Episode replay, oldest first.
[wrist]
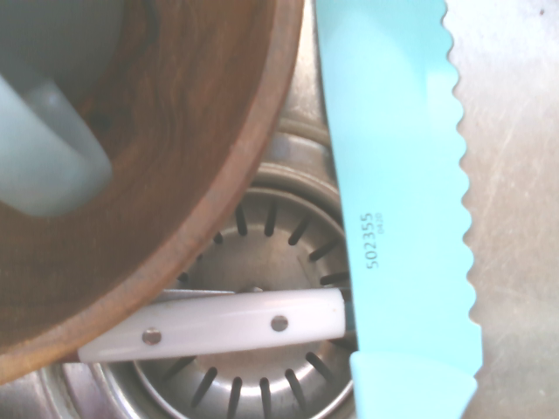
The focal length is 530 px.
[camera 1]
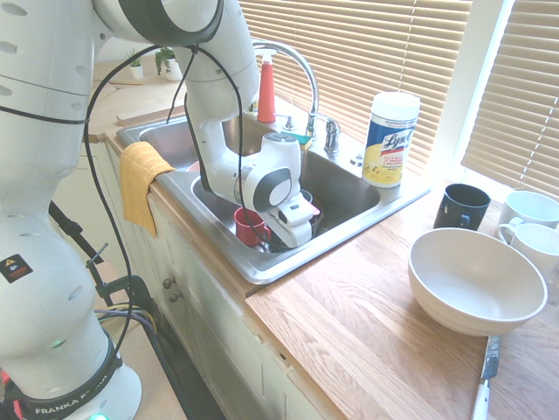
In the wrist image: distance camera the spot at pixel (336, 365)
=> 6.8in
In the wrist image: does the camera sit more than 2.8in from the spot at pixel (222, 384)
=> yep
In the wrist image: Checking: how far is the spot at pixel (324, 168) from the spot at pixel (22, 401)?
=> 4.6in
